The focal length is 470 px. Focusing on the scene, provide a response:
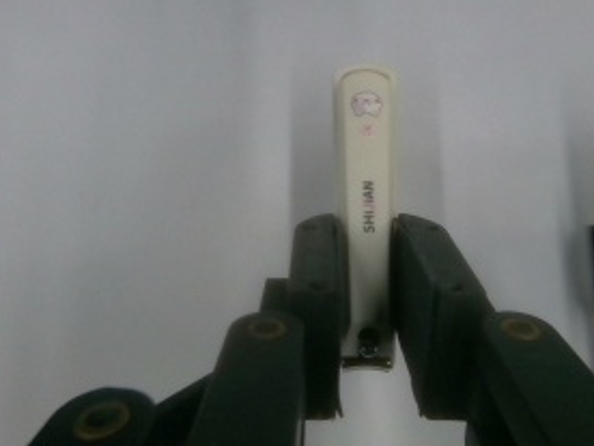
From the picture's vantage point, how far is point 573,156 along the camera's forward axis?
141 millimetres

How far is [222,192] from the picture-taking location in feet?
0.47

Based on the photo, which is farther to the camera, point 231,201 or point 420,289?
point 231,201

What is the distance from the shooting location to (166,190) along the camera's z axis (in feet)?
0.48

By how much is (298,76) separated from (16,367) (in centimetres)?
12.1

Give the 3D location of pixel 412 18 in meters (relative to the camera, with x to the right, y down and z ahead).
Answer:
(0.038, -0.066, 0.150)

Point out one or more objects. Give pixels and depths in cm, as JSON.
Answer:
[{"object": "cream nail clipper", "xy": [364, 216], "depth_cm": 8.7}]

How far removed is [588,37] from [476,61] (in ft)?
0.13

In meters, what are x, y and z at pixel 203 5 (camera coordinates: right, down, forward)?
(-0.030, -0.071, 0.153)

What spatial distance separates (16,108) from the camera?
15.1cm

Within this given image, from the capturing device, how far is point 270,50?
150 millimetres

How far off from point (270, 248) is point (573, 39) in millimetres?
119

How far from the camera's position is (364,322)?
0.291 feet

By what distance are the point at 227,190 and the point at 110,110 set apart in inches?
1.78

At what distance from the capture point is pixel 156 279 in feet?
0.47

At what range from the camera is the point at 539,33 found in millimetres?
147

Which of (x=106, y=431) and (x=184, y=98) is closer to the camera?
(x=106, y=431)

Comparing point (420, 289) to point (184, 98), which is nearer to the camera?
point (420, 289)
